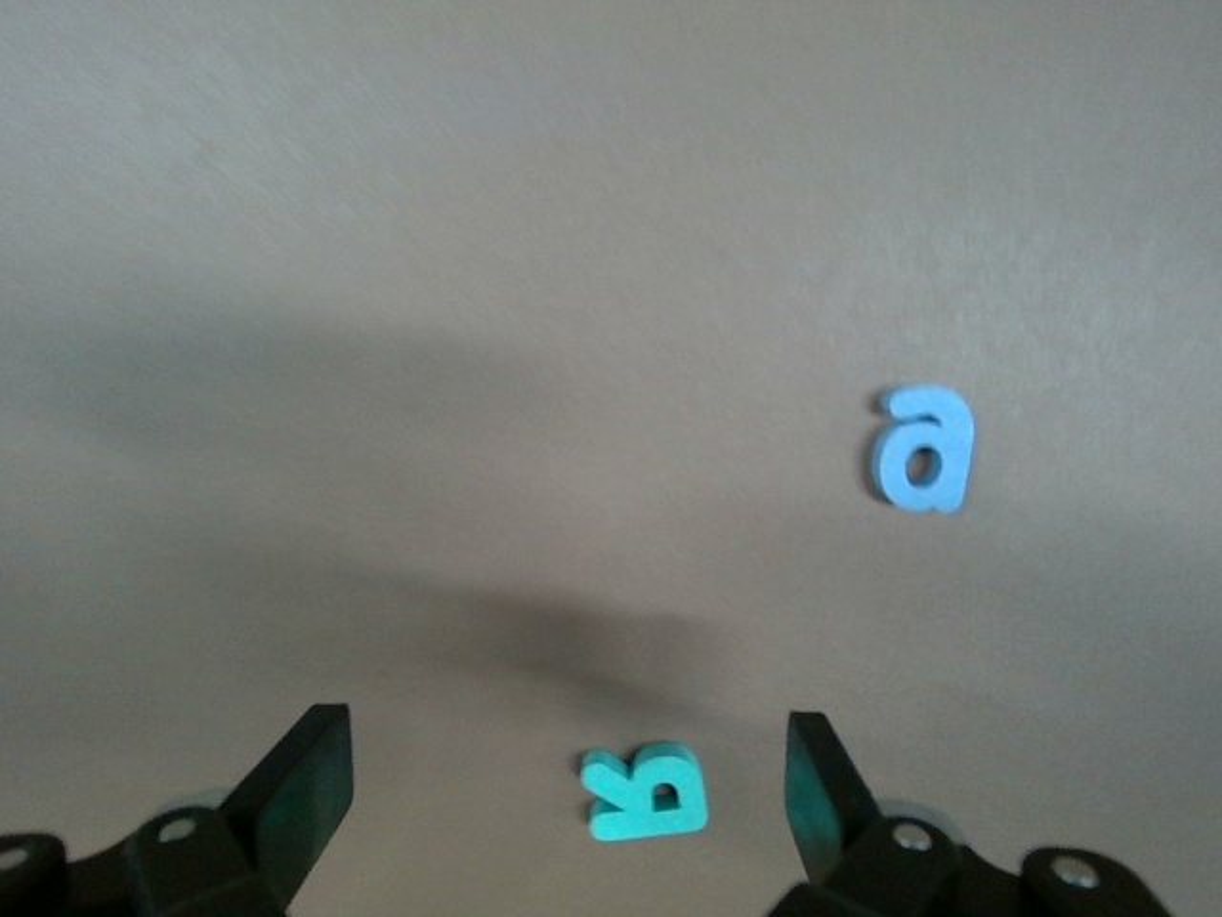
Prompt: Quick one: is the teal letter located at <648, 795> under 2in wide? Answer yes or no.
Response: yes

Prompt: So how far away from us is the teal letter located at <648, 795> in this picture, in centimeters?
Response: 21.0cm

